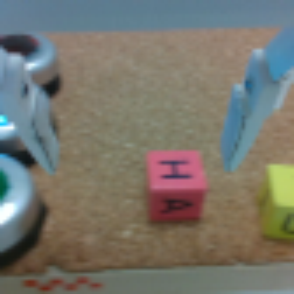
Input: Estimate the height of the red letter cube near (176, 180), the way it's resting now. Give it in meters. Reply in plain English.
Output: It stands 0.04 m high.
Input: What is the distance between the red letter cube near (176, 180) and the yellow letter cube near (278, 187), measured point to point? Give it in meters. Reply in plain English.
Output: 0.06 m or so.
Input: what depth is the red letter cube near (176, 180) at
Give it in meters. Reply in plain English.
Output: It's 0.23 m away.
